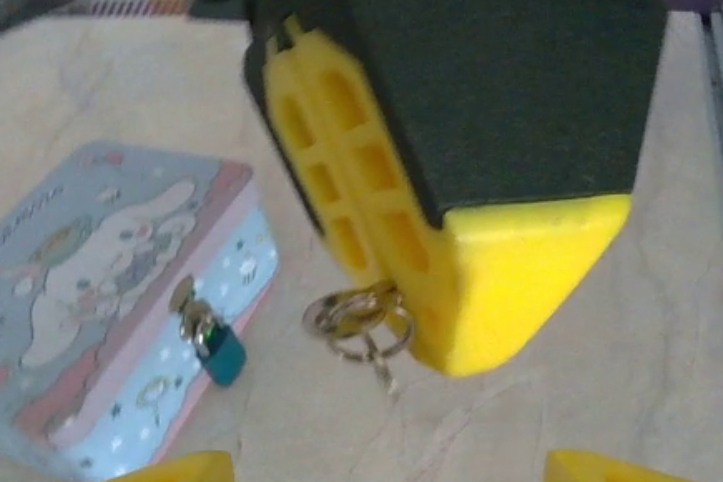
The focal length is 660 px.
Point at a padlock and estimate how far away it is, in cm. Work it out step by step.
Location: (216, 349)
Opposite edges: (189, 343), (223, 319)
Apparent size = √((223 - 189)² + (343 - 319)²) = 42 px
True size ≈ 2.2 cm
Distance from the camera = focal length × true size / apparent size = 660 × 2.2 / 42 = 34.6 cm
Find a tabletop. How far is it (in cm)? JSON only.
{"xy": [409, 457], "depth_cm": 31.0}
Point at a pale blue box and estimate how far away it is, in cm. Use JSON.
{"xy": [44, 321], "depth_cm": 30.2}
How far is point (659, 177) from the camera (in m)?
0.419
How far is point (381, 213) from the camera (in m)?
0.102
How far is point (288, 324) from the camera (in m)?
0.377
